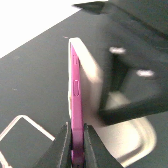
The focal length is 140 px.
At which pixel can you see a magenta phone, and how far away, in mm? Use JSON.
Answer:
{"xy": [76, 105], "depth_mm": 95}

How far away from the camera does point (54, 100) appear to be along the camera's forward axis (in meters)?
0.28

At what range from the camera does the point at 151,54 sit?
0.07m

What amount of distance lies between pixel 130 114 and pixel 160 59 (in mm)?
46

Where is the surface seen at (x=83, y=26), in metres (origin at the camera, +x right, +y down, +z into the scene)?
(-0.001, -0.191, 0.460)

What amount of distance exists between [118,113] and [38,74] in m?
0.29

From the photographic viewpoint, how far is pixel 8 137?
0.837 feet

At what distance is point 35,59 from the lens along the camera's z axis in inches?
16.23

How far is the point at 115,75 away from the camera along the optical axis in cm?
10.5

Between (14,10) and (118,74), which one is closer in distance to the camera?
(118,74)

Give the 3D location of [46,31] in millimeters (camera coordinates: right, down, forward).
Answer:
(-144, -199, 521)

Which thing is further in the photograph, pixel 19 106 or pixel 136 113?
pixel 19 106

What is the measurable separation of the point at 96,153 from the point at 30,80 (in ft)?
1.09

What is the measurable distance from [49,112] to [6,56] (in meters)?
0.34

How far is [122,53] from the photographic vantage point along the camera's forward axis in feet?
0.30

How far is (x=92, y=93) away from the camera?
0.12m

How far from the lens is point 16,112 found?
29.3 cm

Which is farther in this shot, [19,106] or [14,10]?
[14,10]

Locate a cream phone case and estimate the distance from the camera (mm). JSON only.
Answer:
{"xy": [87, 70], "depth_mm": 125}
